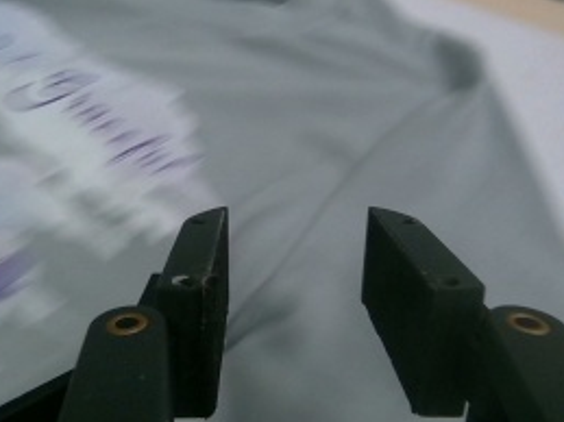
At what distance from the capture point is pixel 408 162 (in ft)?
0.68

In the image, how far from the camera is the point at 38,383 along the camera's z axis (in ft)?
0.43

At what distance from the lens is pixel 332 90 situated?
0.23 m

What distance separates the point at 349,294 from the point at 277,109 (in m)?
0.10

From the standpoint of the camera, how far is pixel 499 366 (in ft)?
0.22

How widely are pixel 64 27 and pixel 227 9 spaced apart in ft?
0.29

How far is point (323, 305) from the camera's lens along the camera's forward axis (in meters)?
0.16

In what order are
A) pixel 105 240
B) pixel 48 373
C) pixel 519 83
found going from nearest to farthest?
pixel 48 373
pixel 105 240
pixel 519 83

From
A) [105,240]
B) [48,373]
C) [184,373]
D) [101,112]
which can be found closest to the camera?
[184,373]

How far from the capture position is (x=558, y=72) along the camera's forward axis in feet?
0.85

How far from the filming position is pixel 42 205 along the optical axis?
17.3cm

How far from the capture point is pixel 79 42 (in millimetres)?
235

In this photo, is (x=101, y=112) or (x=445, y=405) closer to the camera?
(x=445, y=405)

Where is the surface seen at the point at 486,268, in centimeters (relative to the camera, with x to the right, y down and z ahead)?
(7.5, 2.1, 17.7)

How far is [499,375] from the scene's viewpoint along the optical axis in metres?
0.07

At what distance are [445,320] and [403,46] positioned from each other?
0.21 metres

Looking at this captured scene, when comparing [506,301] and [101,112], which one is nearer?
[506,301]

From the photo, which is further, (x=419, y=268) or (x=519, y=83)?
(x=519, y=83)

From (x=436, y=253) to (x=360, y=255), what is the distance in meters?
0.09

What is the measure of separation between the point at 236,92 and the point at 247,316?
0.372 ft

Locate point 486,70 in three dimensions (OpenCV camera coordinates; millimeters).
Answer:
(106, -73, 252)

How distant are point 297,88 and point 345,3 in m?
0.09

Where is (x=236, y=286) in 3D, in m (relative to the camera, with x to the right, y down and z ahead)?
(-0.016, 0.026, 0.161)
